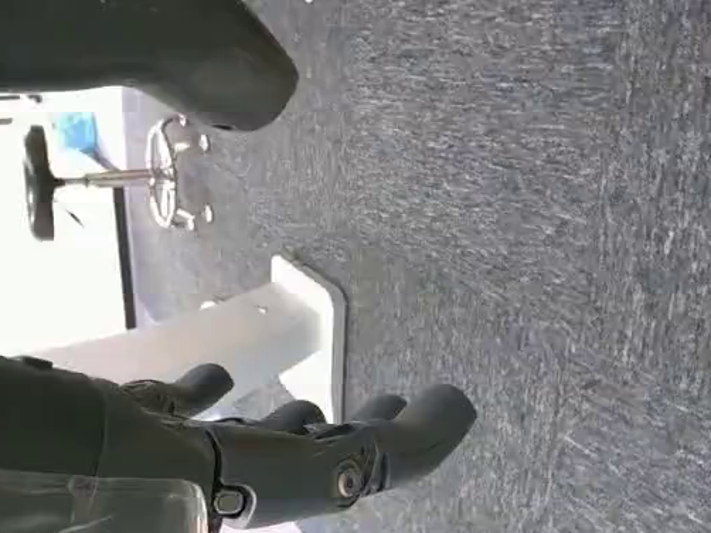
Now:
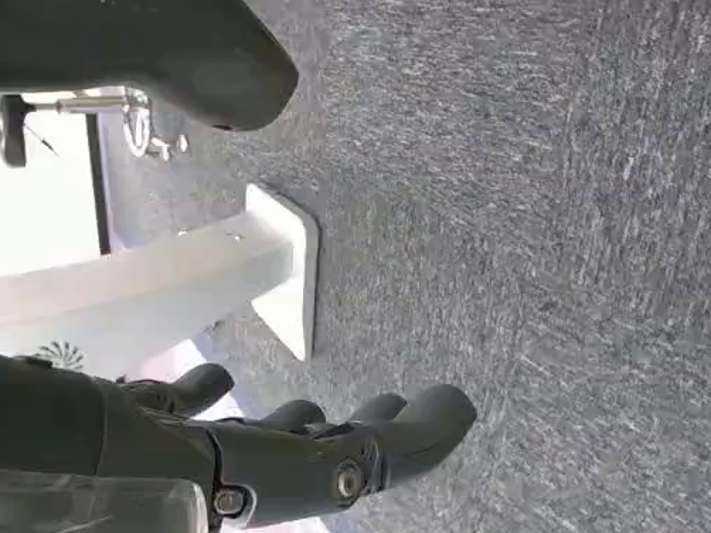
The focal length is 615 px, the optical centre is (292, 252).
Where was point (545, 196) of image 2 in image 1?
[582, 270]
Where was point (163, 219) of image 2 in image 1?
[188, 288]
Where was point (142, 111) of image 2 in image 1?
[168, 183]
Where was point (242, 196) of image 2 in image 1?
[268, 267]
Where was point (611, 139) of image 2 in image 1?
[648, 213]
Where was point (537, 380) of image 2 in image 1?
[583, 463]
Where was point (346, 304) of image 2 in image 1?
[376, 377]
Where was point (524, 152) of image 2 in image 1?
[557, 225]
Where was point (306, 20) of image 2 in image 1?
[329, 95]
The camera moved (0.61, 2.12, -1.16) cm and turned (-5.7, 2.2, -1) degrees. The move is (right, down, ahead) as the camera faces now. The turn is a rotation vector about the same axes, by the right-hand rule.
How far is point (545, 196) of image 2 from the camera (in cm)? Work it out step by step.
Same point in image 1: (582, 270)
Lens distortion: small
Without the rotation = (582, 270) rotated by (5.7, -2.2, 1) degrees = (554, 214)
Parallax in y = 214 − 196 = 18 px
Pixels from centre = 214 − 252 = -38 px
Depth = (focal length × move down − pixels from centre × move ahead) ÷ parallax = (615 × 2.12 − (-38) × (-1.16)) ÷ 18 = (1303.8 − 44.08) ÷ 18 = 1259.72 ÷ 18 = 70.0 cm
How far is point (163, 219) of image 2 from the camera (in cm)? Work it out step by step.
Same point in image 1: (188, 288)
Lens distortion: small
Without the rotation = (188, 288) rotated by (5.7, -2.2, 1) degrees = (164, 225)
Parallax in y = 225 − 219 = 6 px, too small to triangulate
Depth by eye ≈ 195.7 cm
